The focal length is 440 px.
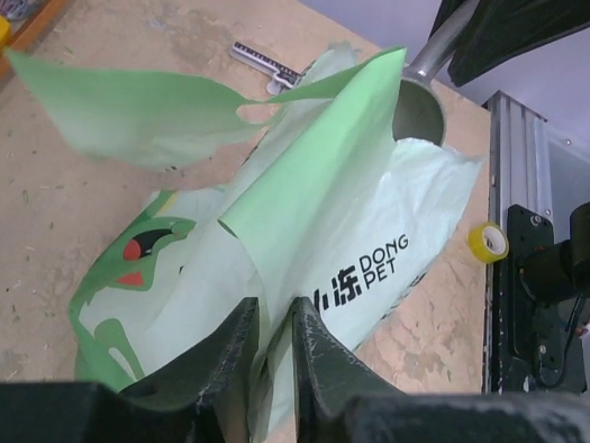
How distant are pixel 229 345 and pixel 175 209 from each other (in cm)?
20.6

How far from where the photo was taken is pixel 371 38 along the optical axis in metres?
0.62

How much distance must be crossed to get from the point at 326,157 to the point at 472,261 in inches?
16.93

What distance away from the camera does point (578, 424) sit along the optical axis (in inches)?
1.25

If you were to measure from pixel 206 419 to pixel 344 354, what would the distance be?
4.5cm

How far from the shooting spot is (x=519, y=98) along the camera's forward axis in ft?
2.19

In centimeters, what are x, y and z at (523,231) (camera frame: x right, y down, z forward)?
(29.0, 1.2, 54.9)

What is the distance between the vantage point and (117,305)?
25.6cm

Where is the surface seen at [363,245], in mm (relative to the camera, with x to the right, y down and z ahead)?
(27, 10, 172)

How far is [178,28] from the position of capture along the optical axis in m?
0.48

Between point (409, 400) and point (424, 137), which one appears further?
point (424, 137)

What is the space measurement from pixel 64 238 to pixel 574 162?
70.7 centimetres

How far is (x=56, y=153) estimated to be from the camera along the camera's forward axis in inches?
14.59

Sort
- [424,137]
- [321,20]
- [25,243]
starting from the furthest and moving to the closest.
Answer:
1. [321,20]
2. [25,243]
3. [424,137]

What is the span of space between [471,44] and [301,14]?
1.345 feet

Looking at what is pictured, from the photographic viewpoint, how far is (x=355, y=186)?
161 mm

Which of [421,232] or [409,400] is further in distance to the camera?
[421,232]

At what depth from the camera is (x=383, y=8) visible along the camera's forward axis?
587 mm

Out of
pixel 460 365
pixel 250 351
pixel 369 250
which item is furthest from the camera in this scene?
pixel 460 365

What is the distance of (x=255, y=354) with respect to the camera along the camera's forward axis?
118 millimetres

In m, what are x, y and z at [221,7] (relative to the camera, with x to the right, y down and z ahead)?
(-0.085, -0.250, 0.516)

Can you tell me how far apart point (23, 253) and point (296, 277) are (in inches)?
10.91

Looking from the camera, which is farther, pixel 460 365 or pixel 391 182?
pixel 460 365
